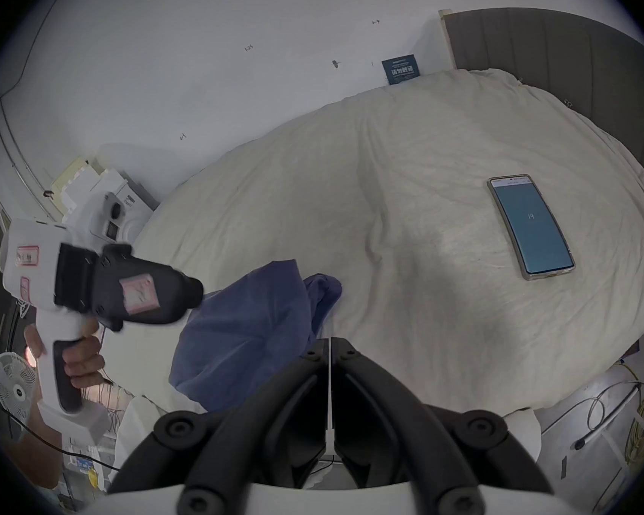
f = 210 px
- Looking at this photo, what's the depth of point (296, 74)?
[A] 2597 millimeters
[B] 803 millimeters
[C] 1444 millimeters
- B
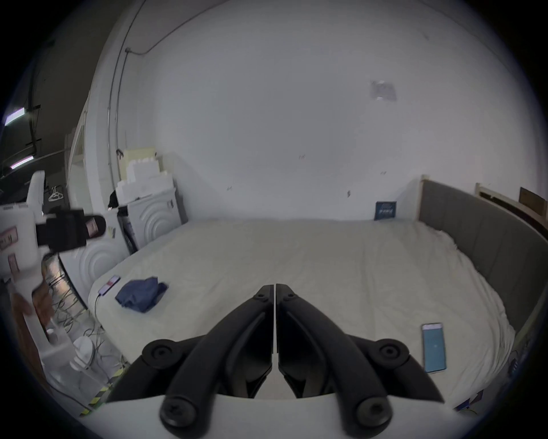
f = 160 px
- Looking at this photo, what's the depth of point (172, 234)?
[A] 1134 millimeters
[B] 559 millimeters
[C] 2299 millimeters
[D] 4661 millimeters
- A
